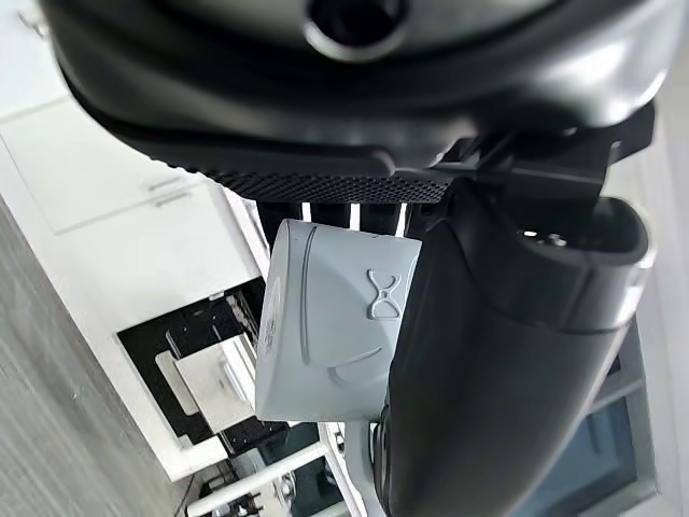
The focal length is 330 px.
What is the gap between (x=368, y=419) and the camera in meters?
0.10

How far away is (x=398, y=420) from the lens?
0.08m

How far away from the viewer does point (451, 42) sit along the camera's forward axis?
0.04 metres

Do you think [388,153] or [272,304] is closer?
[388,153]

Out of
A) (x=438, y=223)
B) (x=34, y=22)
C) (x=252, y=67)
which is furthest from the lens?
(x=34, y=22)

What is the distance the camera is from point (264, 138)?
0.176 feet

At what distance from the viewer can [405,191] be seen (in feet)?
0.28

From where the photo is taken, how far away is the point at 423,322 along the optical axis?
70mm

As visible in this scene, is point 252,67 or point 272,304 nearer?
point 252,67

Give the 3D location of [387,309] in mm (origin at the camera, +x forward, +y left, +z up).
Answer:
(100, -8, -12)

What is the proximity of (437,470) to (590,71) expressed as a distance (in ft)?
0.25

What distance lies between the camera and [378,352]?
0.10 meters

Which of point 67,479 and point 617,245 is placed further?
point 67,479

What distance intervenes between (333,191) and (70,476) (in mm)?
1400

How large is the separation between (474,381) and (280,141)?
56mm

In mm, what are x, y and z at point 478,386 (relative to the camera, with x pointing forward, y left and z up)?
(62, -23, -22)

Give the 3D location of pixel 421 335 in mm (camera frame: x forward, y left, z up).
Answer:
(70, -13, -14)

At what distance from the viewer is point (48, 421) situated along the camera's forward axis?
0.99 m

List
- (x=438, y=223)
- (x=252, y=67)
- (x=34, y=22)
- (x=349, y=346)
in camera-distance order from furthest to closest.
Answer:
(x=34, y=22) → (x=349, y=346) → (x=438, y=223) → (x=252, y=67)

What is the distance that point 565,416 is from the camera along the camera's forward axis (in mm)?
60

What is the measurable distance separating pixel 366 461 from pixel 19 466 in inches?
49.82

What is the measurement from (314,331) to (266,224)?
0.05m

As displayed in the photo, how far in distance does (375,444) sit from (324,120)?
88 millimetres
